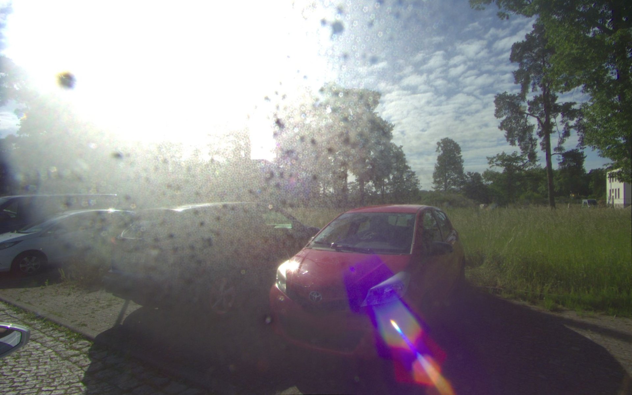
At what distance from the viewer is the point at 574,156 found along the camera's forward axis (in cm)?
3409

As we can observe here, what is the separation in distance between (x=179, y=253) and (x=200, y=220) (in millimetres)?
518

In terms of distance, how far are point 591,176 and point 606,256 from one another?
36260 mm

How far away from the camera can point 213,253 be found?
4204 millimetres

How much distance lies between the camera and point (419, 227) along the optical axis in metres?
3.79

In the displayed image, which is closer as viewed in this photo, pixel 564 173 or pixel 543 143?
pixel 564 173

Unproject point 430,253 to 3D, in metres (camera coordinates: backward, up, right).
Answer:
(-3.62, -0.54, 1.27)

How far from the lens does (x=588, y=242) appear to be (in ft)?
18.0

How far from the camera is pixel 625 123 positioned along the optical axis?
19886 millimetres

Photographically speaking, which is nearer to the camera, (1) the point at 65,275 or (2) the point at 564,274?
(2) the point at 564,274

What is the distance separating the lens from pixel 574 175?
33884 mm

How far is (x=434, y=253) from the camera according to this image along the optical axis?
3.63 metres

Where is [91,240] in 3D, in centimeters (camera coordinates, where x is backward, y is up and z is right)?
(-877, -95, -610)

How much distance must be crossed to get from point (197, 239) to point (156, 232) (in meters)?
0.50

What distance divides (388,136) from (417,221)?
4509 centimetres

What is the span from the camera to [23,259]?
24.9 feet

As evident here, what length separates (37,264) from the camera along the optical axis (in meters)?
7.81

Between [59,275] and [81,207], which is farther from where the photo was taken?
[81,207]

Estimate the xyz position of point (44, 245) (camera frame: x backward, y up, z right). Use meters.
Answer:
(-7.91, -0.97, -6.66)

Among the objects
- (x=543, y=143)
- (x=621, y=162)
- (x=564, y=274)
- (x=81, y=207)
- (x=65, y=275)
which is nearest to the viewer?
(x=564, y=274)

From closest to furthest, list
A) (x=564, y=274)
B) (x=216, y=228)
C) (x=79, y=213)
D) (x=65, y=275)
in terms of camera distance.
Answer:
(x=216, y=228) → (x=564, y=274) → (x=65, y=275) → (x=79, y=213)

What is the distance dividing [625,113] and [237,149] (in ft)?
201

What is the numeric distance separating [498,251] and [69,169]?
4907cm
